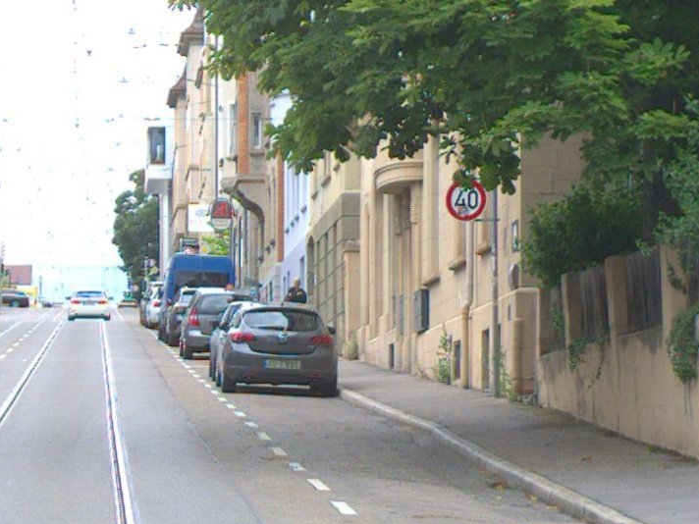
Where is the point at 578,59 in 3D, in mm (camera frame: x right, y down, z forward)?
(2073, -1817, 30701)

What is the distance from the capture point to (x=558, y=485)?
30024mm

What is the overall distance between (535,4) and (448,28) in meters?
0.89

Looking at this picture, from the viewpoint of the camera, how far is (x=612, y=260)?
129 ft

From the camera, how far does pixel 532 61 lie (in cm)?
3218

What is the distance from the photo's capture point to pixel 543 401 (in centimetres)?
4282

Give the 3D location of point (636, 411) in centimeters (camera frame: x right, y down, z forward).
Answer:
(306, 159, 3604)

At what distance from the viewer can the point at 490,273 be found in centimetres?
5101

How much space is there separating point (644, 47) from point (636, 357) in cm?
594

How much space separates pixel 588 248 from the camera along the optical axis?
39591 millimetres

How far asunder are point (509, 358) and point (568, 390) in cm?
636

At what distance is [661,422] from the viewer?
113 feet

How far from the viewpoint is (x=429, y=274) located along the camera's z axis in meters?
59.6

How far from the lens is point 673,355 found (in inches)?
1315

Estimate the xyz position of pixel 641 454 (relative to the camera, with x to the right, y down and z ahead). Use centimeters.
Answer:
(277, 182, 3211)
